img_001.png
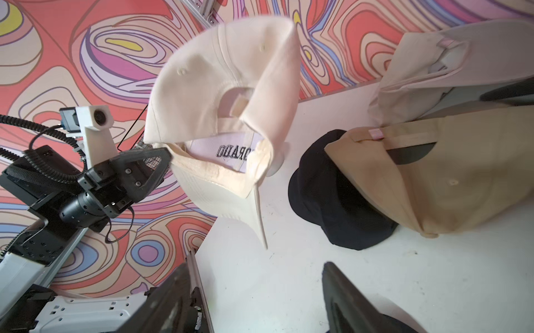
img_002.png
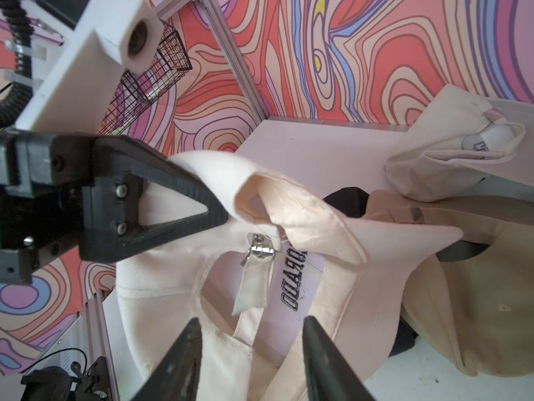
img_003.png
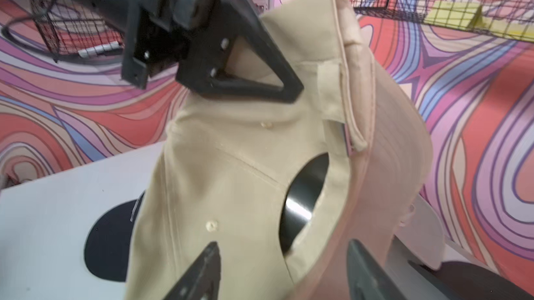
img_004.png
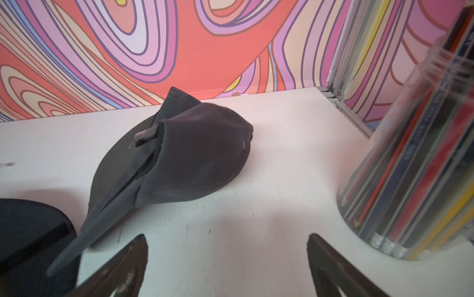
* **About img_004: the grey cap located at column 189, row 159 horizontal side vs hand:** Left
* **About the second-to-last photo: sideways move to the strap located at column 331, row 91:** Right: 2.5 cm
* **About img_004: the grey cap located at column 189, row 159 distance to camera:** 12.3 cm
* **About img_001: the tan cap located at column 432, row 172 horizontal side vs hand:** Right
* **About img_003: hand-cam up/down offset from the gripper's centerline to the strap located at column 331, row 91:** Up: 5.1 cm
